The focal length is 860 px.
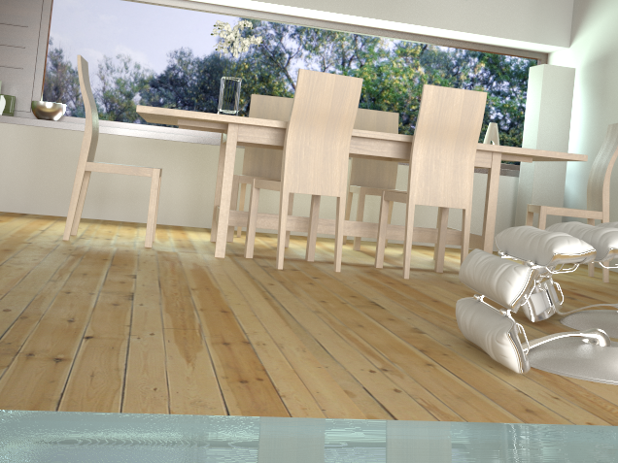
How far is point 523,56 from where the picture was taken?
749 centimetres

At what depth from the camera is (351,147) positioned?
4.72 meters

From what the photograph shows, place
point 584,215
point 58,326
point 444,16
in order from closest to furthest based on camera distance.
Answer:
1. point 58,326
2. point 584,215
3. point 444,16

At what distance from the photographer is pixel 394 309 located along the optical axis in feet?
11.1

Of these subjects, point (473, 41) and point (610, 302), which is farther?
point (473, 41)

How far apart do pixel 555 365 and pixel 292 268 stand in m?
2.18

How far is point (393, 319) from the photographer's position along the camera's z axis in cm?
313

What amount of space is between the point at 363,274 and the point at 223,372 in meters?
2.45

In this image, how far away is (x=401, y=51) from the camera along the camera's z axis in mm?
7291

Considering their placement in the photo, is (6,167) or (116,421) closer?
(116,421)

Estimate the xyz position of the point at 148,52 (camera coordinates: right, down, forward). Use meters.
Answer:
(-1.29, -1.43, 6.91)

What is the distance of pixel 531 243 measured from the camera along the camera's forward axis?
2.51 meters

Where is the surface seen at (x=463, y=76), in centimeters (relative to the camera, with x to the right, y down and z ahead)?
(136, -136, 741)

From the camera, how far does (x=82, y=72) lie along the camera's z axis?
476 centimetres

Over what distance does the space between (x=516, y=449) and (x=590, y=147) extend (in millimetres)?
5425

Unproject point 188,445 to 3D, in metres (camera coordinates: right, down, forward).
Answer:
(-0.21, 0.37, 1.57)

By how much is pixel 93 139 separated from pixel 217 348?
112 inches

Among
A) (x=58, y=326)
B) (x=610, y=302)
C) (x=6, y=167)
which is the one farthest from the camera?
(x=6, y=167)

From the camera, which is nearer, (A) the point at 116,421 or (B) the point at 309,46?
(A) the point at 116,421

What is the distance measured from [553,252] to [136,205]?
469cm

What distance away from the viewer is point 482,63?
744cm

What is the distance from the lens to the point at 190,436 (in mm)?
1617

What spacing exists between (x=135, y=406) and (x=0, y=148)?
16.5 ft
